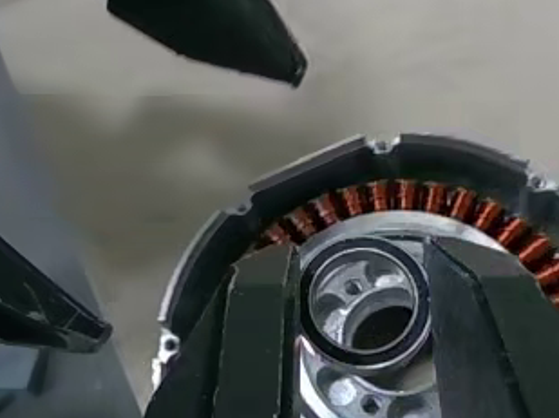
Nearer to camera: pixel column 8, row 286, or pixel column 87, row 84? -> Pixel column 8, row 286
Guess how far pixel column 451, row 198 is from the lens. -> ~154mm
Need the closer of pixel column 122, row 17 and pixel column 543, row 221 to the camera. -> Pixel column 543, row 221
What is the depth value of pixel column 37, row 76? -> ~228mm
Find the depth of pixel column 351, row 408. -> ~134mm
